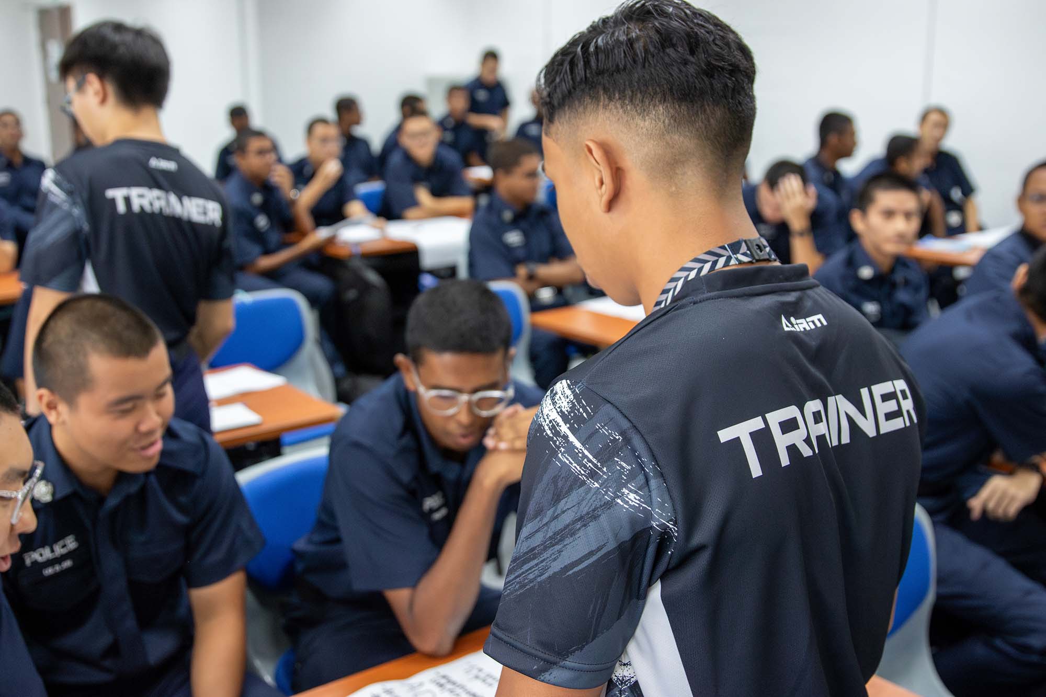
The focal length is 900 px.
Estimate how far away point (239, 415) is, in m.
2.63
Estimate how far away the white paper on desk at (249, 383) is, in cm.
297.5
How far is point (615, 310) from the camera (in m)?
4.05
